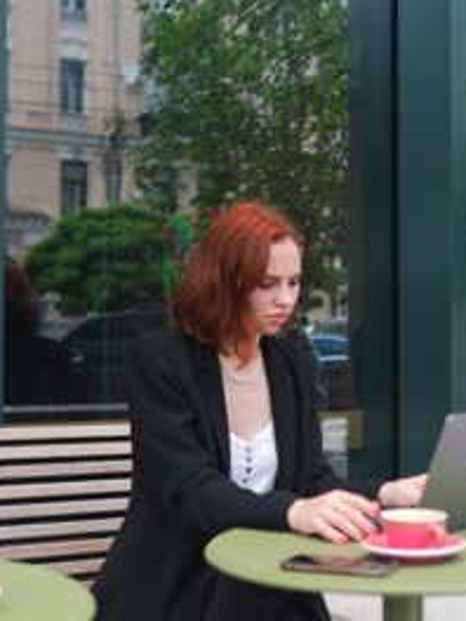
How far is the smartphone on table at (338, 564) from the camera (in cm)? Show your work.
Endpoints: (281, 562), (396, 567)
True span ≈ 16.7 cm
Span in pixels = √((396 - 281)² + (567 - 562)²) = 115 px
Focal length ≈ 1150 px
Distance from the camera = focal length × true span / span in pixels = 1150 × 16.7 / 115 = 167.0 cm
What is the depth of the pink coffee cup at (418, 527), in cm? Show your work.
Endpoints: (382, 528), (447, 528)
True span ≈ 9.9 cm
Span in pixels = 447 - 382 = 65 px
Distance from the camera = focal length × true span / span in pixels = 1150 × 9.9 / 65 = 175.2 cm
